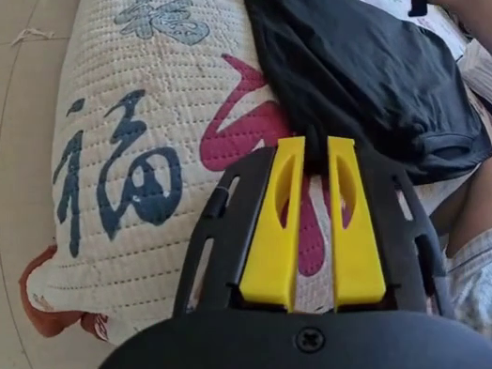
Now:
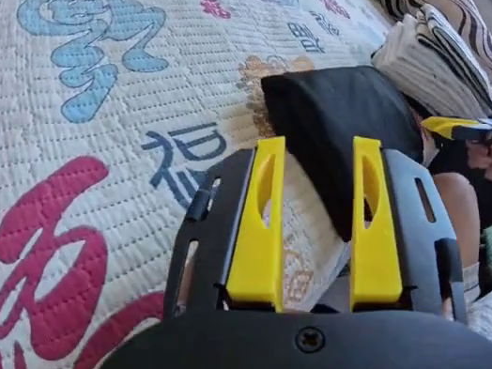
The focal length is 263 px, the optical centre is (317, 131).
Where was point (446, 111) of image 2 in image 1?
out of view
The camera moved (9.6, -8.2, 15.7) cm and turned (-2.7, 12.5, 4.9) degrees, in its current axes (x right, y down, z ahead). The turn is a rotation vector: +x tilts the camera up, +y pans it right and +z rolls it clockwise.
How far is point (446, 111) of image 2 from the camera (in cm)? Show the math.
In image 1: out of view, so can't triangulate
Estimated depth ≈ 60.2 cm
